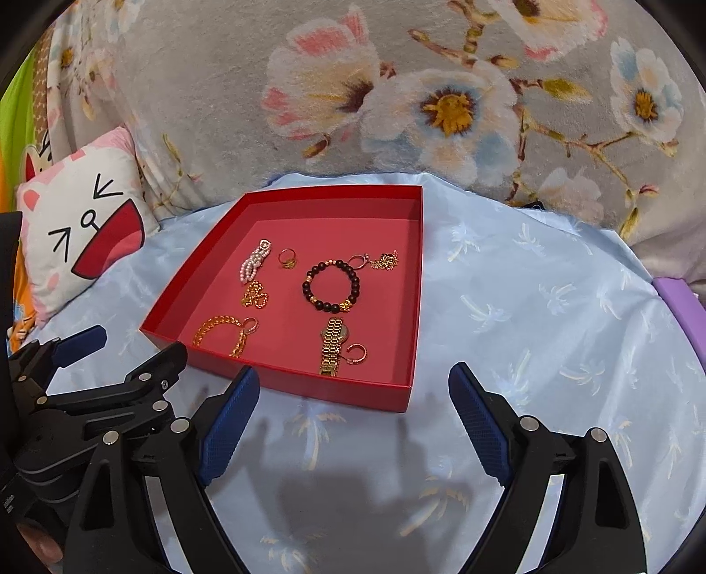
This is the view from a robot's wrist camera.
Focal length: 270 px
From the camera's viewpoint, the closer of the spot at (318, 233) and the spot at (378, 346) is the spot at (378, 346).
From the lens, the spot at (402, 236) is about 310 mm away.
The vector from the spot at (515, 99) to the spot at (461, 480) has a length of 394 mm.
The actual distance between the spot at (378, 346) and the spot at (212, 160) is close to 430 mm.
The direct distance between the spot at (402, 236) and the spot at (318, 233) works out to 104 mm.
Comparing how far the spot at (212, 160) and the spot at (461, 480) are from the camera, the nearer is the spot at (461, 480).
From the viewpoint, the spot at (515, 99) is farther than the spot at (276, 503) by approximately 92 mm.
